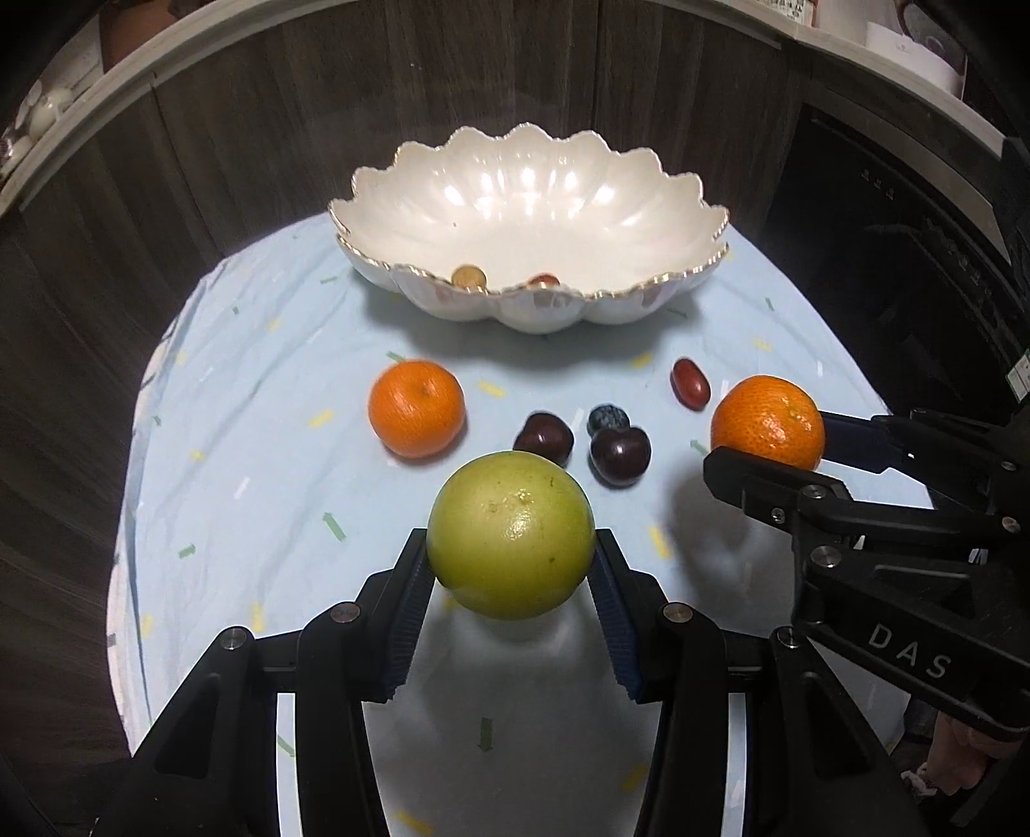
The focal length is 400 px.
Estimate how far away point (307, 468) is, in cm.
19.1
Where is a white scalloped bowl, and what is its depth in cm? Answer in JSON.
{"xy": [520, 205], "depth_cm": 32.3}
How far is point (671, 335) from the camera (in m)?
0.24
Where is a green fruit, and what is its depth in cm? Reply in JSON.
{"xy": [509, 539], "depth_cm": 8.8}
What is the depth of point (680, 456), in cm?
19.4
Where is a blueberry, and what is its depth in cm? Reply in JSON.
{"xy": [609, 416], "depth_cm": 19.3}
